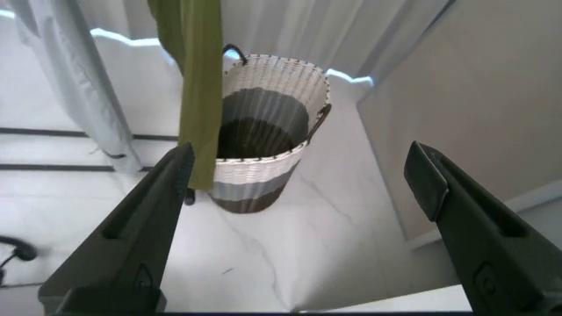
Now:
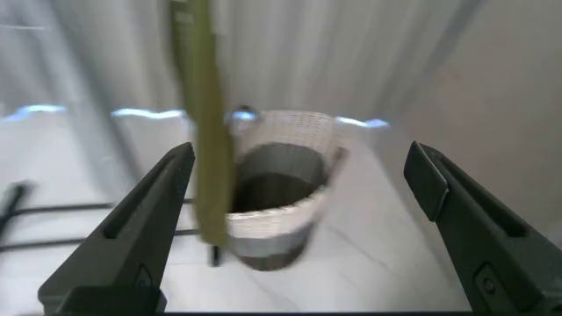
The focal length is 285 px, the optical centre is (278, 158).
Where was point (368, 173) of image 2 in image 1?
[348, 130]
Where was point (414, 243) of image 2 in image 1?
[380, 201]
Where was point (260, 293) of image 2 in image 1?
[230, 234]
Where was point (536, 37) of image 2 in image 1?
[542, 12]
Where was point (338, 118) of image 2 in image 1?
[327, 71]
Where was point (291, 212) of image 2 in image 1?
[269, 163]
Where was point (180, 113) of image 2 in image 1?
[156, 43]
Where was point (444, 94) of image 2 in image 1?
[437, 60]
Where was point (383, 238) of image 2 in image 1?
[352, 193]
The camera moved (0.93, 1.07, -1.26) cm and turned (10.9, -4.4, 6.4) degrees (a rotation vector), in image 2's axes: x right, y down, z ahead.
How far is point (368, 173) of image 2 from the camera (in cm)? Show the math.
Same point in image 1: (348, 130)
Lens distortion: small
With the camera's turn undone = (348, 130) rotated by (-10.9, 4.4, -6.4) degrees = (371, 175)
Shift in x = 371 - 368 = 3 px, too small to triangulate
Depth by eye ≈ 151.4 cm
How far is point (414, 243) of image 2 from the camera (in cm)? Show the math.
Same point in image 1: (380, 201)
Lens distortion: small
With the camera's turn undone = (380, 201) rotated by (-10.9, 4.4, -6.4) degrees = (419, 247)
Shift in x = 419 - 414 = 5 px, too small to triangulate
Depth by eye ≈ 125.3 cm
